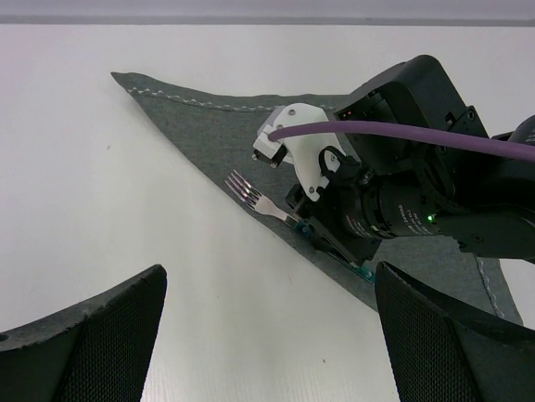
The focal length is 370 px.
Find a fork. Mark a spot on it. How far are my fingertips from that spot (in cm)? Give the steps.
Where the fingertips would meet: pixel (267, 270), depth ~ 14.9 cm
Fork: pixel (244, 190), depth ~ 45.2 cm
Ahead = object depth - fingertip depth = 45.2 - 14.9 = 30.3 cm
Right of the fingertips ~ -3.2 cm
Down from the fingertips ~ -6.1 cm
Distance = sqrt(ahead**2 + right**2 + down**2) = sqrt(30.3**2 + (-3.2)**2 + (-6.1)**2) = 31.1 cm
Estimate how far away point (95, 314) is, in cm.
9.4
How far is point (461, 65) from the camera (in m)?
0.599
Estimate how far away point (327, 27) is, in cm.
58.4
